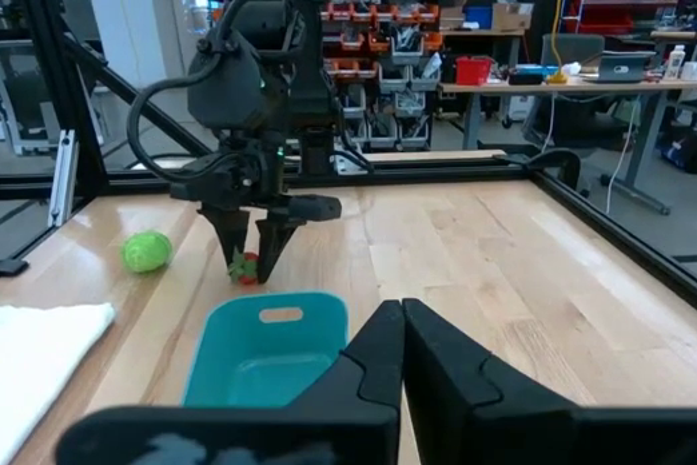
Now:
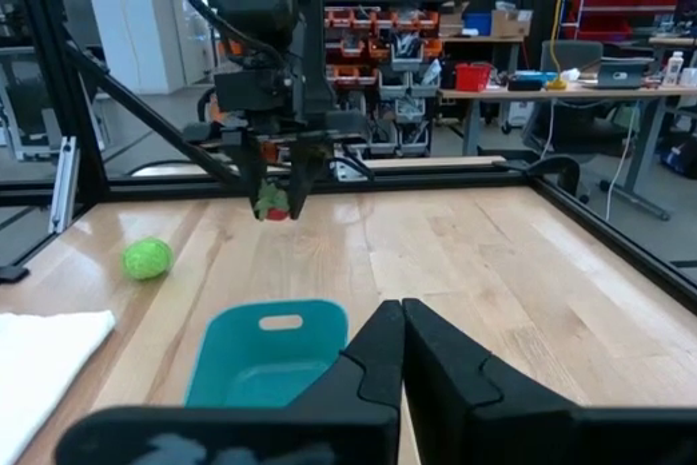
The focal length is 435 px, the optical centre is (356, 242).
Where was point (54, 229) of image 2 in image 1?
[53, 222]
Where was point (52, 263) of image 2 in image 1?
[52, 257]
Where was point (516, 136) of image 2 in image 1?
[516, 131]
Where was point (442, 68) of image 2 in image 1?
[443, 62]
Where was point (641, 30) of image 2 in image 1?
[643, 23]
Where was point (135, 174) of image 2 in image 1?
[134, 167]
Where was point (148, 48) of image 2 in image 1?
[147, 42]
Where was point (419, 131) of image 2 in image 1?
[419, 125]
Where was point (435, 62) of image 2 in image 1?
[436, 55]
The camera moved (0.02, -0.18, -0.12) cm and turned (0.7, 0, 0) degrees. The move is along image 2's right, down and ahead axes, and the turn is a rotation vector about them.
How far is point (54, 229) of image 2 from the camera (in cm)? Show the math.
In image 1: (53, 222)
Lens distortion: small
Without the rotation = (53, 222) rotated by (-0.7, 0, 0) degrees = (53, 227)
Parallax in y = 227 − 229 = -2 px, too small to triangulate
Depth ≈ 60.2 cm
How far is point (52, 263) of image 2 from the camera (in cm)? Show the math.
In image 1: (52, 257)
Lens distortion: small
Without the rotation = (52, 257) rotated by (-0.7, 0, 0) degrees = (52, 262)
Parallax in y = 262 − 263 = -1 px, too small to triangulate
Depth ≈ 52.1 cm
